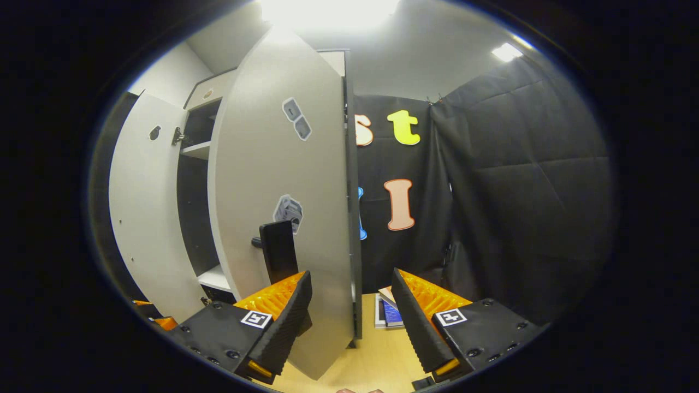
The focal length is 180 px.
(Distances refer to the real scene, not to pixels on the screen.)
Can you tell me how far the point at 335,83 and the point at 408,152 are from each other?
0.75 m

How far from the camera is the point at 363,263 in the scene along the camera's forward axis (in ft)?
2.78

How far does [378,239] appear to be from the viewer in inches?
34.31

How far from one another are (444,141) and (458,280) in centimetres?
93.2

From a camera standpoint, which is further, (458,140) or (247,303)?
(458,140)

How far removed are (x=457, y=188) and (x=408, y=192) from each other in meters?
0.28

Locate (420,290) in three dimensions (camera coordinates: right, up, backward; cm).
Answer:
(5.0, -7.2, -10.1)

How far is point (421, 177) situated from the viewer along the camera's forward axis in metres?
0.94

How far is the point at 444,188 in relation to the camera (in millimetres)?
898

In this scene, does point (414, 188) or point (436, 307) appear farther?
point (414, 188)

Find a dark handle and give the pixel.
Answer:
[278,252]

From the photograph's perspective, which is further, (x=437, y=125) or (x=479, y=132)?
(x=437, y=125)

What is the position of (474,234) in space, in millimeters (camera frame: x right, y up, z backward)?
(623, -196, -692)

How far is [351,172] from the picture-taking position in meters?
0.30

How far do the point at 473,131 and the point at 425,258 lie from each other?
84.2cm

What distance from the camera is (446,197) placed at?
886mm

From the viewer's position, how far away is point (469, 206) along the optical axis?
733 mm

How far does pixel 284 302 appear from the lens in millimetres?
89
